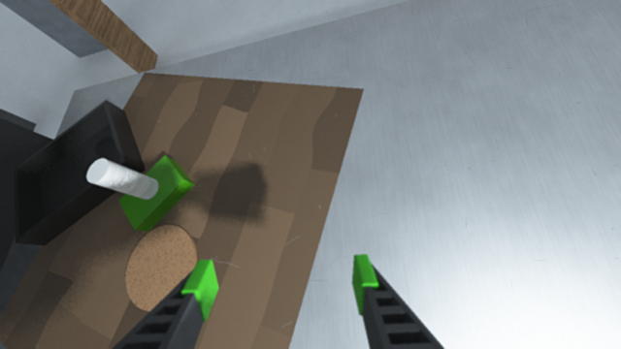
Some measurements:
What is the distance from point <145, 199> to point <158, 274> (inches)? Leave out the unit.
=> 3.4
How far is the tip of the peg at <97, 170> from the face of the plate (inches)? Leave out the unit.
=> 2.4
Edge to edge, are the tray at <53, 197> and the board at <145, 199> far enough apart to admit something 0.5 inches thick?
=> yes
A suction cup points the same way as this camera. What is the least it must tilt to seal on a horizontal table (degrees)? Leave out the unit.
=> 26
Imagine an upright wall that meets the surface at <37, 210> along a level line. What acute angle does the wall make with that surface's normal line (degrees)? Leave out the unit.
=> 89
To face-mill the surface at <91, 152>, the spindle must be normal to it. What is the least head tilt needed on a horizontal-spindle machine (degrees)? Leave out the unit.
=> 90
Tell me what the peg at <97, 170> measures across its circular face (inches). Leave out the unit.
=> 1.0
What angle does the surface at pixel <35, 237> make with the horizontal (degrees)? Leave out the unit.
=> 89
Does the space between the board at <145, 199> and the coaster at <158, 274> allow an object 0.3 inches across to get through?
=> no
